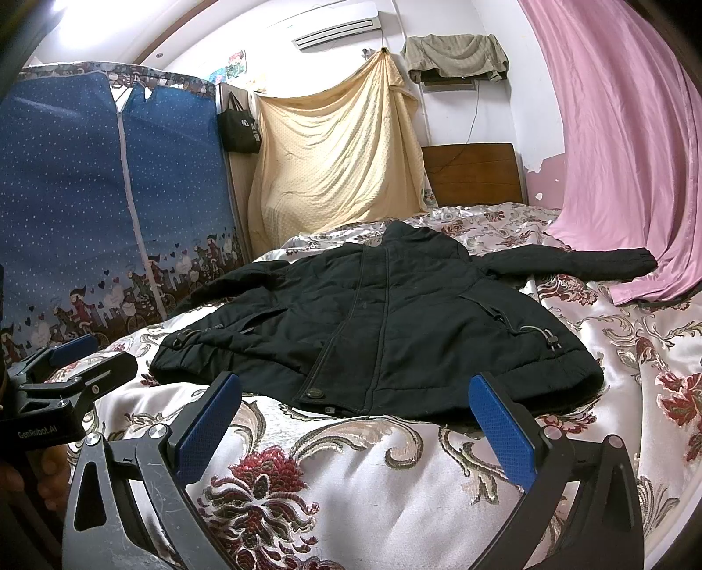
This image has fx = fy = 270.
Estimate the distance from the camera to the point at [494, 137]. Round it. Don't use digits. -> five feet
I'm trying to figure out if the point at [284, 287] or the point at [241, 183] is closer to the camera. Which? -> the point at [284, 287]
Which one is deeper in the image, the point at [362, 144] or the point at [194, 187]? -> the point at [362, 144]
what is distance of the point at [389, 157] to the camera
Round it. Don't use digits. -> five feet
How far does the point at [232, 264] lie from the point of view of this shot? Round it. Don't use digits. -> five feet
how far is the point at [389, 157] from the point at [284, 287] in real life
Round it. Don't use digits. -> five feet
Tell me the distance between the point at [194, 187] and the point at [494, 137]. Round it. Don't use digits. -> seven feet
